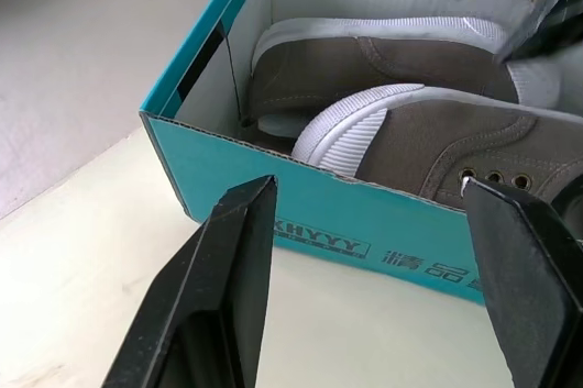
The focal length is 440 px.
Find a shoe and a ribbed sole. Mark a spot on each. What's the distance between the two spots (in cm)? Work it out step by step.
Shoe: pixel (309, 62), depth ≈ 21.4 cm
Ribbed sole: pixel (337, 139), depth ≈ 17.9 cm
Difference across the image ≈ 4.3 cm
Depth difference = 21.4 − 17.9 = 3.5 cm
Total distance = √(difference across the image² + depth difference²) = √(4.3² + 3.5²) = 5.5 cm
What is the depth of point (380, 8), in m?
0.228
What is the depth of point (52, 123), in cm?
25.7
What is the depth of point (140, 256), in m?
0.219
